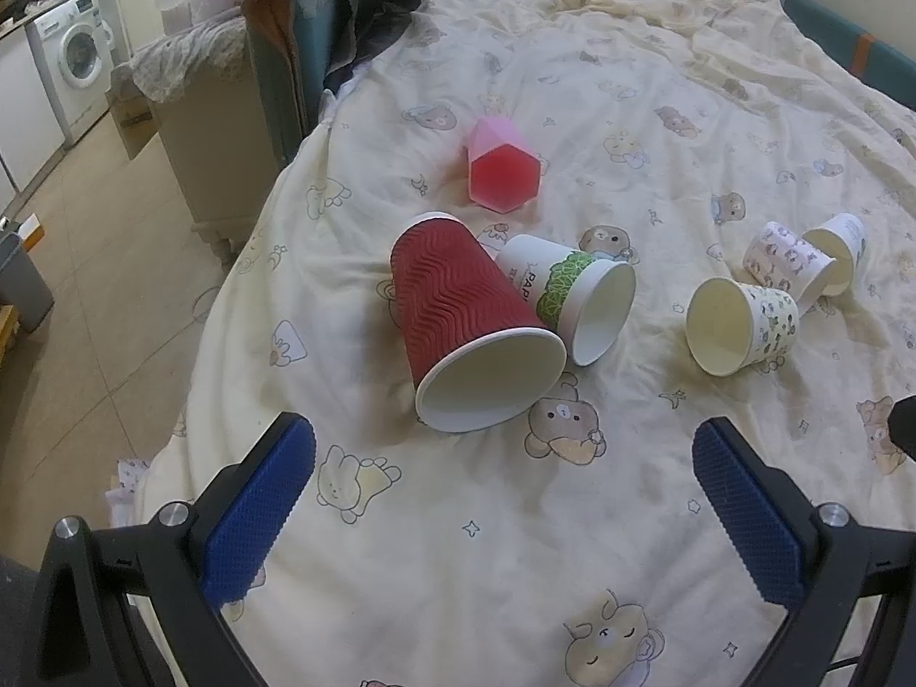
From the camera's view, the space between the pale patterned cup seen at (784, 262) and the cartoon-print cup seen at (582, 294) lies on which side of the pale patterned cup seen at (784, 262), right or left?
left
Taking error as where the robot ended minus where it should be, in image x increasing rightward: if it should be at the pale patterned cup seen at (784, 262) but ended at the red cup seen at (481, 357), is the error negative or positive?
negative
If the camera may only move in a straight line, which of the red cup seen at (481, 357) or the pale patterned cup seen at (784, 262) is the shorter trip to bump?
the red cup
